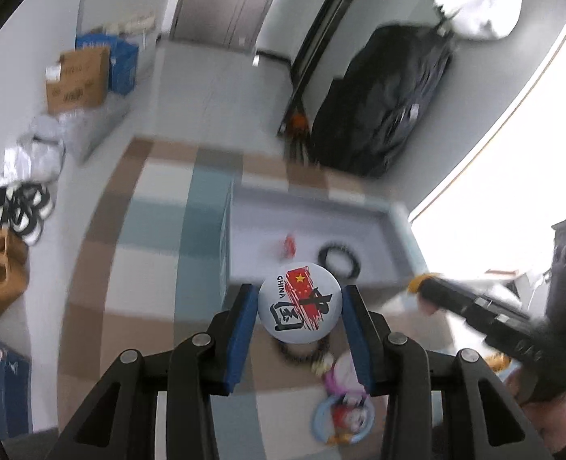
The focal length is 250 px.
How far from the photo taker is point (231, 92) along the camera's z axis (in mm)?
1325

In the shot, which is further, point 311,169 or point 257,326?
point 311,169

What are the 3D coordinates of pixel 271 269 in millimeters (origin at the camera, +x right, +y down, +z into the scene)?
(-12, 38, 242)

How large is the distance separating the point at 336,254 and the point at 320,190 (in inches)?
4.17

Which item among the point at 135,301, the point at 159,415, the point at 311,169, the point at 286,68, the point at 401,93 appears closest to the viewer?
the point at 159,415

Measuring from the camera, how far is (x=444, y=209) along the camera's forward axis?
1.627 ft

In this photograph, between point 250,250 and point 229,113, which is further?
point 229,113

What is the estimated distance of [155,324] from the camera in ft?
0.568

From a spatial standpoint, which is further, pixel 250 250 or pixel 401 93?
pixel 401 93

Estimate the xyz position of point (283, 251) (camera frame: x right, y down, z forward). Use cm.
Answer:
(0.1, 2.1, 25.0)

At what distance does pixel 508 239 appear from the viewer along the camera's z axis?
0.707 meters

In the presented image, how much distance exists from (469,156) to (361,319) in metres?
0.459

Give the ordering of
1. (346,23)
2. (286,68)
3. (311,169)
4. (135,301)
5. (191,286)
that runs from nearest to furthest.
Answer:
(135,301) → (191,286) → (311,169) → (346,23) → (286,68)

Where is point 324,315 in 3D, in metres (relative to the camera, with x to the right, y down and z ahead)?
(0.020, 0.042, 0.116)

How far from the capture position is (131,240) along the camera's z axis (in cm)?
20.6

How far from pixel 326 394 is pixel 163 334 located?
0.482 feet

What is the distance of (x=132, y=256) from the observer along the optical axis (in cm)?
19.8

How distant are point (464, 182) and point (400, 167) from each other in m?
0.170

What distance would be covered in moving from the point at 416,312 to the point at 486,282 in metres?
1.237

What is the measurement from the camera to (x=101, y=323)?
15.3 centimetres

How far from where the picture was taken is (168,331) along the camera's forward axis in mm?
175

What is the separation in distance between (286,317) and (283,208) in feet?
0.477

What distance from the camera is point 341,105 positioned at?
53.3 centimetres
